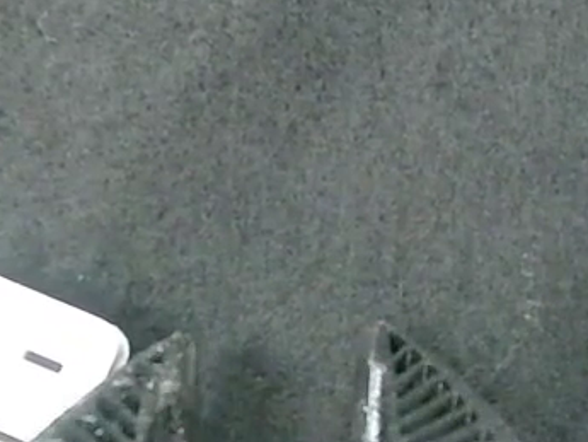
Q: What distance separates the point at (166, 164) from the camera?
[1] 141mm
[2] 30mm
[3] 50mm
[4] 84mm
A: [1]
Q: Depth to the point at (539, 287), please.
[1] 81mm
[2] 280mm
[3] 150mm
A: [3]
Q: please estimate depth for the point at (464, 398)
[1] 322mm
[2] 224mm
[3] 156mm
[4] 108mm
A: [4]
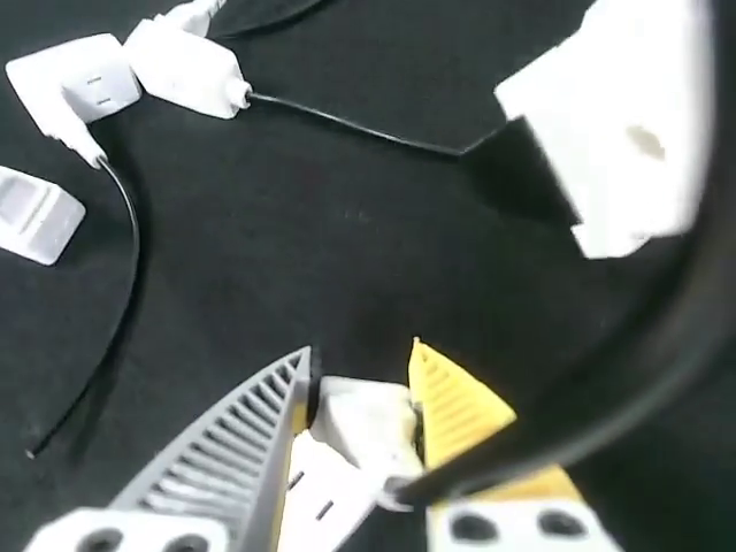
Q: What distance separates the white plug @ (359, 422) from the camera?
[1] 102mm
[2] 66mm
A: [1]
Q: Depth to the point at (346, 35), please.
[1] 260mm
[2] 1212mm
[3] 562mm
A: [1]
Q: please estimate depth for the point at (487, 68)
[1] 406mm
[2] 1133mm
[3] 678mm
[4] 243mm
A: [4]
